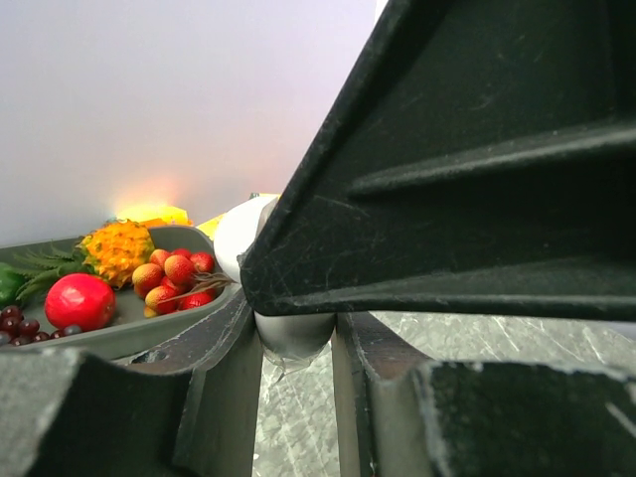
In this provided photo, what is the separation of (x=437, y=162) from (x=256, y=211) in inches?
2.28

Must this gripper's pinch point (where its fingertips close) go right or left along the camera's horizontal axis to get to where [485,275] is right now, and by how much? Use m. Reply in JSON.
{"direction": "right", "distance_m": 0.035}

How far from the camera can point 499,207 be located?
6.5 cm

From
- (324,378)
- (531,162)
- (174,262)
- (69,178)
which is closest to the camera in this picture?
(531,162)

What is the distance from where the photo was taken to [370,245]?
0.075 m

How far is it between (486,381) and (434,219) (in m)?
0.040

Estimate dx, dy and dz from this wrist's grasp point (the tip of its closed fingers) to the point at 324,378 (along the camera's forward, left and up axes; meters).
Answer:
(0.352, -0.016, -0.159)

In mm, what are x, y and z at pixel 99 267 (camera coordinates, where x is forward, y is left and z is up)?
(563, 316, -39)

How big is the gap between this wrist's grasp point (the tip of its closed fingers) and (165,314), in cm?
43.7

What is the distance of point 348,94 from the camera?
0.212ft

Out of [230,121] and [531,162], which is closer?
[531,162]

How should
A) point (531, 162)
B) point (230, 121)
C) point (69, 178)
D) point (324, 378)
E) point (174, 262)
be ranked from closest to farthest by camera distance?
point (531, 162) < point (324, 378) < point (174, 262) < point (69, 178) < point (230, 121)

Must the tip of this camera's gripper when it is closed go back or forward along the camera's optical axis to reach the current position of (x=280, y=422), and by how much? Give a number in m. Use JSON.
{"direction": "forward", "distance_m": 0.289}

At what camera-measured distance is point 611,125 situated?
0.176ft

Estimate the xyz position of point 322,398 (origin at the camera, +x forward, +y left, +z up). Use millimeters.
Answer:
(473, -7, -193)

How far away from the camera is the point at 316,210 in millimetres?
76

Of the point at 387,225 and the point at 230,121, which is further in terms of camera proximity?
the point at 230,121

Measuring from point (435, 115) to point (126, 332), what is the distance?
0.489 metres

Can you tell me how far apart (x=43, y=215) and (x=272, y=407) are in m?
0.492

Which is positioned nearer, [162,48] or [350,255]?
[350,255]

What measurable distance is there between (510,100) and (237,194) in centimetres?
82.6

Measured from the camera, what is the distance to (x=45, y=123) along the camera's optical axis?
574 mm

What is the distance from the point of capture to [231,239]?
0.104 meters

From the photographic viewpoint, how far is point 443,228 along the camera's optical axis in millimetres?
69

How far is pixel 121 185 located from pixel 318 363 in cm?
46.9

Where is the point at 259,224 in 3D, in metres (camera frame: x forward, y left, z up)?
(0.107, 0.016, 0.005)

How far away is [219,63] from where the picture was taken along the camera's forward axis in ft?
2.302
